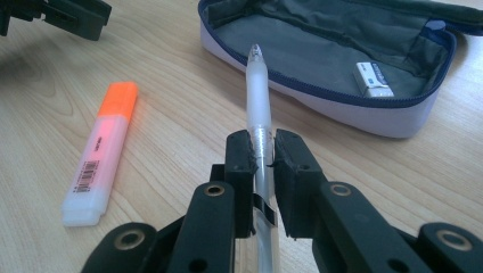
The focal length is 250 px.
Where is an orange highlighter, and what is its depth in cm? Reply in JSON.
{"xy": [84, 206], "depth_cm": 14.8}
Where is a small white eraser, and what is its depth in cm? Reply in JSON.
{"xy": [375, 88], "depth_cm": 19.2}
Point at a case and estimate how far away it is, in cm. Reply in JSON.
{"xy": [317, 36], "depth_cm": 25.9}
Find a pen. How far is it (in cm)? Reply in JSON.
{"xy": [259, 116], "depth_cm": 9.6}
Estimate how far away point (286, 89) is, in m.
0.184
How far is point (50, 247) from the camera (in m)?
0.148
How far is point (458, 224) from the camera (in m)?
0.143
